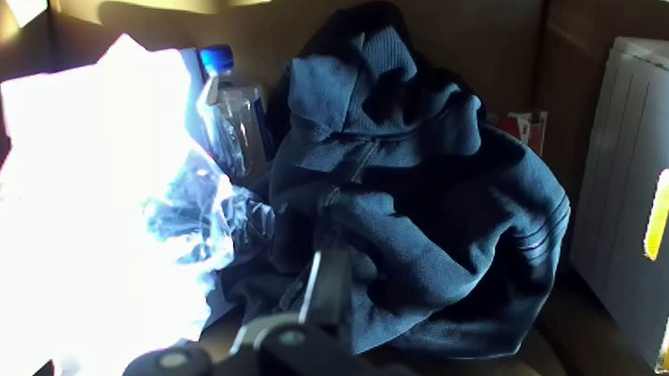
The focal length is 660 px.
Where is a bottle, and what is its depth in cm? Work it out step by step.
Pixel: (232, 102)
Edge pixels: (225, 45), (239, 182)
Apparent size = √((239 − 225)² + (182 − 45)²) = 138 px
Real size ≈ 14.6 cm
Depth = focal length × real size ÷ apparent size = 660 × 14.6 ÷ 138 = 69.8 cm
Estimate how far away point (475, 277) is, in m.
0.656
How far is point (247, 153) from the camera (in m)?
0.728
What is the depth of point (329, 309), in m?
0.129
